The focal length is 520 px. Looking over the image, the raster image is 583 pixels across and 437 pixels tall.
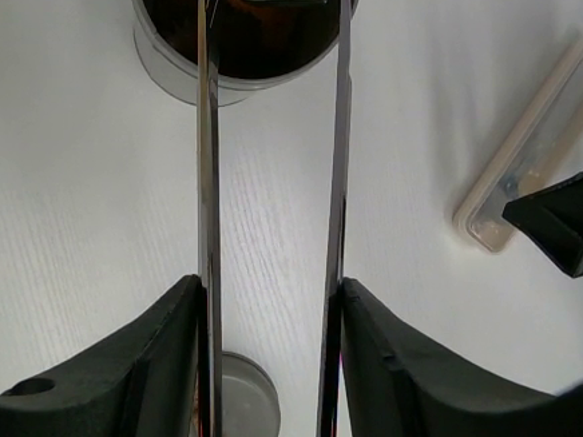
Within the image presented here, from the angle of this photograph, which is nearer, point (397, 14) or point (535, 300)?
point (397, 14)

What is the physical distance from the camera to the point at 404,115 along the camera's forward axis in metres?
0.420

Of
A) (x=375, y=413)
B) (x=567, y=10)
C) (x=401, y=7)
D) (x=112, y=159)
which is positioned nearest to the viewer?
(x=375, y=413)

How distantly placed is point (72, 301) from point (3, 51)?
0.176m

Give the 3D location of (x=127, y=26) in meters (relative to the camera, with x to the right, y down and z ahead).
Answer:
(-0.113, -0.133, 0.356)

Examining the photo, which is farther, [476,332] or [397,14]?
[476,332]

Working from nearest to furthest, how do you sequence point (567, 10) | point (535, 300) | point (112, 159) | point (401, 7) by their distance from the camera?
point (112, 159) → point (401, 7) → point (567, 10) → point (535, 300)

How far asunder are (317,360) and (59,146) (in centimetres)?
25.8

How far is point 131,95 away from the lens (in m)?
0.362

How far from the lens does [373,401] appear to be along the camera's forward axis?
0.098 m

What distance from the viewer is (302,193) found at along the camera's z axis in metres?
0.406

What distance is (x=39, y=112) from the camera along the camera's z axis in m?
0.348

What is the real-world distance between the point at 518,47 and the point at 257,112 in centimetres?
23.0

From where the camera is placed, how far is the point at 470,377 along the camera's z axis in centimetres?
7.8

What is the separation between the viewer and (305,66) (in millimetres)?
242

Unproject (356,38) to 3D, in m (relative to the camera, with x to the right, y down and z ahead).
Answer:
(0.049, -0.138, 0.400)

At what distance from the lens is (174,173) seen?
14.86 inches

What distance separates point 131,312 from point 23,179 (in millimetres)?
120

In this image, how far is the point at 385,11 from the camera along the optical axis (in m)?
0.403

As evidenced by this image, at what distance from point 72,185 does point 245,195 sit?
0.403ft

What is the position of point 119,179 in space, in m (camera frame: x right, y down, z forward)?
(-0.122, -0.028, 0.368)

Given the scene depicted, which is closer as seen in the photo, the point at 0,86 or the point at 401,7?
the point at 0,86

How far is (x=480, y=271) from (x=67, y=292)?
339 millimetres
